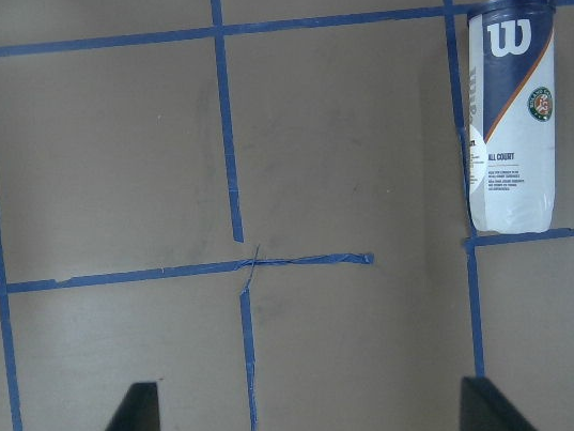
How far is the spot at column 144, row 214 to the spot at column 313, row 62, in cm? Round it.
23cm

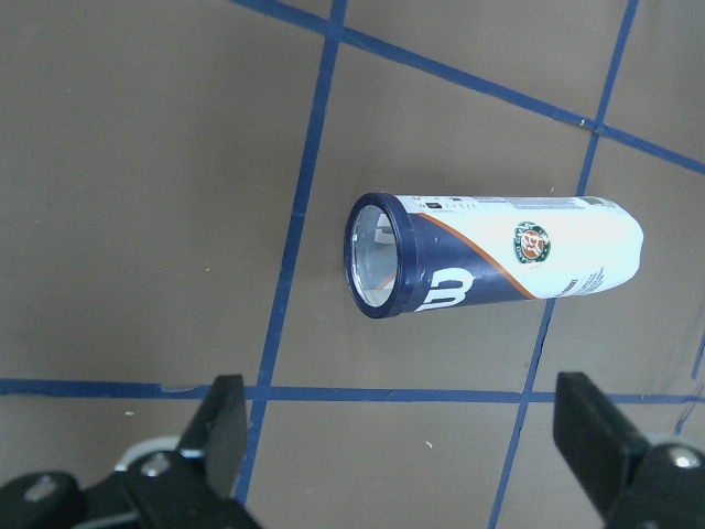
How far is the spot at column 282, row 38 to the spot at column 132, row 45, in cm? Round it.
8cm

